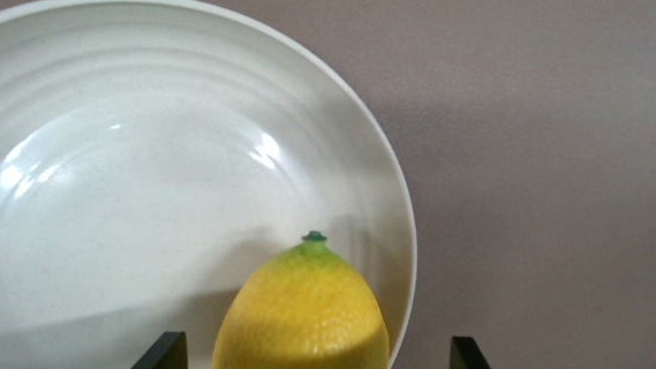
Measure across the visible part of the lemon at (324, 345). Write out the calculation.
Real span ≈ 6.0 cm
Edge pixels: (215, 345), (389, 345)
Apparent span = 389 - 215 = 174 px
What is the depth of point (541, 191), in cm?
24.3
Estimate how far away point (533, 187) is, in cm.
24.1
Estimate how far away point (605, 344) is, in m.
0.275
